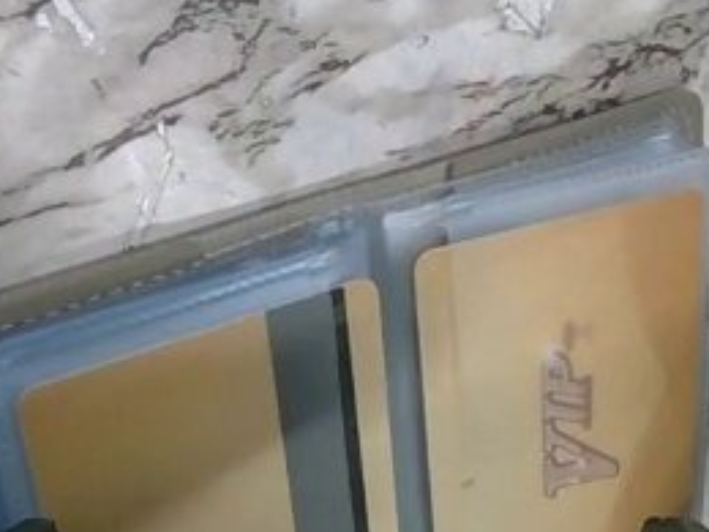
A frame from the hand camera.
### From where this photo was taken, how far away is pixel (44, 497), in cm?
I'd say 15.0 centimetres.

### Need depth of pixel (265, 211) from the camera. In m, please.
It's about 0.174 metres away.

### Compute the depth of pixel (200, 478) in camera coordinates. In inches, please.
Around 6.4 inches.

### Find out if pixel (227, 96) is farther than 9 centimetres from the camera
yes

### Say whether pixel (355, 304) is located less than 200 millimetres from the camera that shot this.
yes

